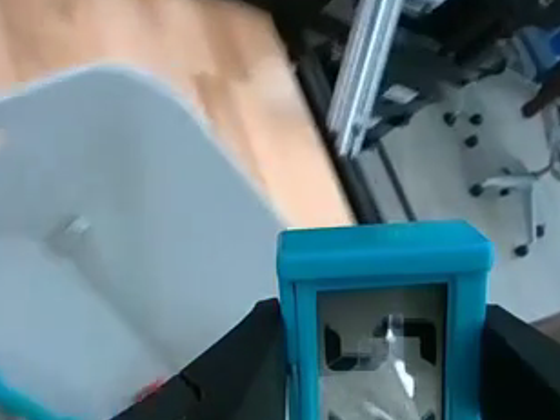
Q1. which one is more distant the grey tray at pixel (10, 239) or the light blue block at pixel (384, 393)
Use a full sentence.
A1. Of the grey tray at pixel (10, 239) and the light blue block at pixel (384, 393), the more distant from the viewpoint is the grey tray.

